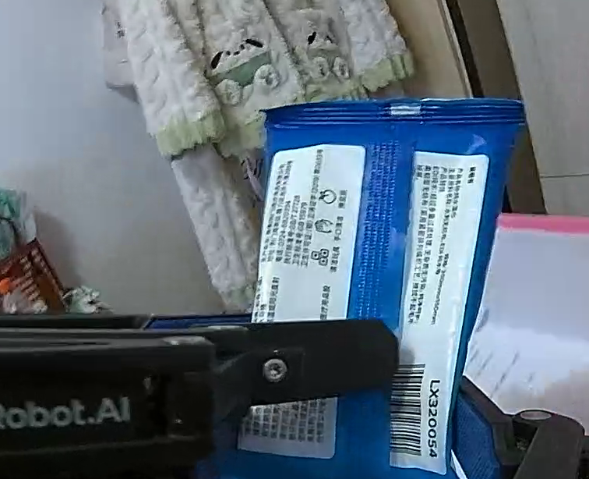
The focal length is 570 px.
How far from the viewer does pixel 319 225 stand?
152 mm

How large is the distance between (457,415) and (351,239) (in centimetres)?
5.2

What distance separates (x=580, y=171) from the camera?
1.000m

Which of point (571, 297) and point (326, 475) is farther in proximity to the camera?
point (571, 297)

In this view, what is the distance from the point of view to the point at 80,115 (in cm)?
143.9

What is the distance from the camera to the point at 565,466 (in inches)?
2.94

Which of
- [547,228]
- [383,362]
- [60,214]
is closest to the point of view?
[383,362]

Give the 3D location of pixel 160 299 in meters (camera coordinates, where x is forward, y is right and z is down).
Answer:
(1.628, -0.386, 0.168)

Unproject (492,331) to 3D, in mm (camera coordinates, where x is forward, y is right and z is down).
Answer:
(443, 158, 73)

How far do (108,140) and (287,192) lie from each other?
1.454 metres

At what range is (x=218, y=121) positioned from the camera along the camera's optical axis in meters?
0.980

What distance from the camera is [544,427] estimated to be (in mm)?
90

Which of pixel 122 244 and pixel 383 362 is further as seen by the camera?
pixel 122 244

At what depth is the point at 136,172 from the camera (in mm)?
1561

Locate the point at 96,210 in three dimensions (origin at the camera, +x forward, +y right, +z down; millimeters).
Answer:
(1493, -533, -80)

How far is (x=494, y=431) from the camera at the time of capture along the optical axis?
10.1 centimetres

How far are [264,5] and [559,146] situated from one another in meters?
0.611

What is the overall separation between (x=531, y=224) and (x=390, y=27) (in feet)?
2.731

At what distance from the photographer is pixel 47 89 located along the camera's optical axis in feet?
4.485

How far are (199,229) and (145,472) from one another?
1.039 metres

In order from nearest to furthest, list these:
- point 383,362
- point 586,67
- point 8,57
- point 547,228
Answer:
1. point 383,362
2. point 547,228
3. point 586,67
4. point 8,57

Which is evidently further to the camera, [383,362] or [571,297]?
[571,297]

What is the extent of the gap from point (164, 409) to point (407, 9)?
1.228 metres
